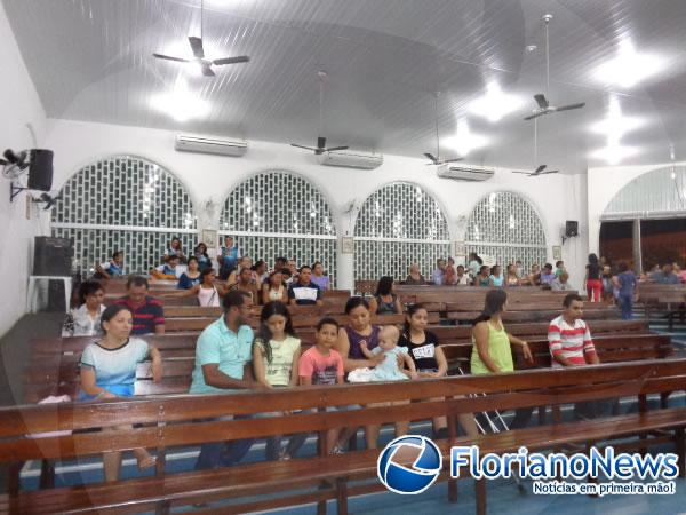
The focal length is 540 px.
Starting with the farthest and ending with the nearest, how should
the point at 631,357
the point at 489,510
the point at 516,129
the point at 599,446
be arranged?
1. the point at 516,129
2. the point at 631,357
3. the point at 599,446
4. the point at 489,510

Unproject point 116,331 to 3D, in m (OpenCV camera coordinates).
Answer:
(-1.01, 0.33, 2.40)

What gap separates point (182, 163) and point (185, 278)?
406 centimetres

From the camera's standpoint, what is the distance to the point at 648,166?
11875mm

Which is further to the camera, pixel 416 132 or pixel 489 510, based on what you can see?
pixel 416 132

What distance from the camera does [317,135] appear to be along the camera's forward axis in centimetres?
936

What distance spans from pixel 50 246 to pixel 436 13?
5.36m

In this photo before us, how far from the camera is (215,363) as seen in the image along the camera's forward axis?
2.60m

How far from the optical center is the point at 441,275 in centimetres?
968

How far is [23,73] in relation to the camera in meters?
5.92

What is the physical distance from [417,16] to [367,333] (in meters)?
3.71

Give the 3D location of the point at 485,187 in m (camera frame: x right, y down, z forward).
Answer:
(3.11, -1.54, 11.84)

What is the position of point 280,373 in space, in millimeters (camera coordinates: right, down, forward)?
(-314, 585, 2730)

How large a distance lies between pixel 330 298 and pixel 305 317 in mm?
1522

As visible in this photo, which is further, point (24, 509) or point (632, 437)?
point (632, 437)

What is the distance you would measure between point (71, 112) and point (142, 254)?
93.6 inches

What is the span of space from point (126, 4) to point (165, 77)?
70.5 inches

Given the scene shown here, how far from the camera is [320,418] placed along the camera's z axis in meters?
1.94

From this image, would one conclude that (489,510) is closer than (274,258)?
Yes

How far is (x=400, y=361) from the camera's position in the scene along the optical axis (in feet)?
9.27

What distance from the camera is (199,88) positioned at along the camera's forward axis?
721 cm

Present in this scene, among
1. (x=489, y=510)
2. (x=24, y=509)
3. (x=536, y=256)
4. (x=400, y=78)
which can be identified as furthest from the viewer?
(x=536, y=256)

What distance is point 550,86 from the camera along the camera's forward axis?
7301mm
